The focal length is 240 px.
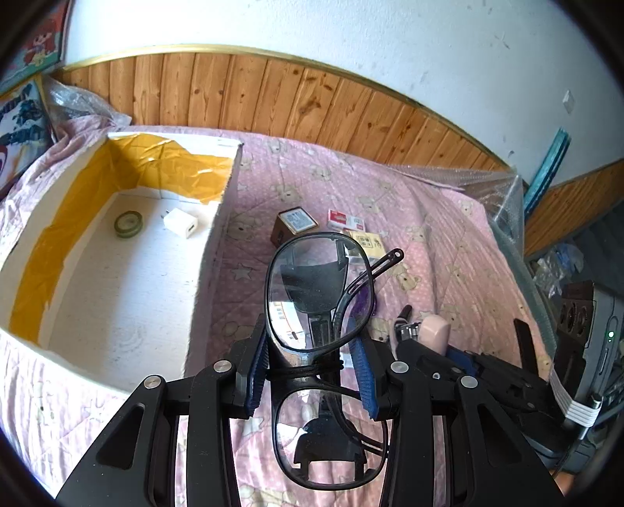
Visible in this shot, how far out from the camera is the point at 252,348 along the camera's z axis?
0.09 meters

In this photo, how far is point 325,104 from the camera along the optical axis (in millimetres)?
525

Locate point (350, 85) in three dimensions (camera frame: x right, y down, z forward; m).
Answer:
(0.105, -0.434, 0.484)

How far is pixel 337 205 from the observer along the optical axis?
0.46m

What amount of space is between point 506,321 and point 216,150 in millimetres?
669

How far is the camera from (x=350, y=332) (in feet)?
0.32

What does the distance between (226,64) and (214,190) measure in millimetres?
370

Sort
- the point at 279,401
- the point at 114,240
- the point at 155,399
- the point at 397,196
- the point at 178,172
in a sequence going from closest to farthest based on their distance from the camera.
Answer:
the point at 155,399 → the point at 279,401 → the point at 114,240 → the point at 178,172 → the point at 397,196

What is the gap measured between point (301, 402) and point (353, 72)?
2.131ft

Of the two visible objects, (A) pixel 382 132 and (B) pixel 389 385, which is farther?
(A) pixel 382 132

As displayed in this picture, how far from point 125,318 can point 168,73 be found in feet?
1.90

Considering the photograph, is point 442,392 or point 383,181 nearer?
point 442,392

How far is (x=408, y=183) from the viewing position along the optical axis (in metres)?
0.64

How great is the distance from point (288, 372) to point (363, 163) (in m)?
0.63

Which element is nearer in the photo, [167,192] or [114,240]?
[114,240]

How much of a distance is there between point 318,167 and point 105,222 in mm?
458

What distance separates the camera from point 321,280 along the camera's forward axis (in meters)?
0.11

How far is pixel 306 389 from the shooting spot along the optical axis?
0.10m

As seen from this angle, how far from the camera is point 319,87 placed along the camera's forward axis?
0.49 metres

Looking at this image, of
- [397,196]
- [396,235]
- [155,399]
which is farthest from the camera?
[397,196]

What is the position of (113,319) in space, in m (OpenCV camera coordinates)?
(-0.225, 0.070, 0.204)

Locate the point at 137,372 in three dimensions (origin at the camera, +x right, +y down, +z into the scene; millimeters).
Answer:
(-178, 118, 183)

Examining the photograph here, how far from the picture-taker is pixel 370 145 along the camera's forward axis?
24.54 inches
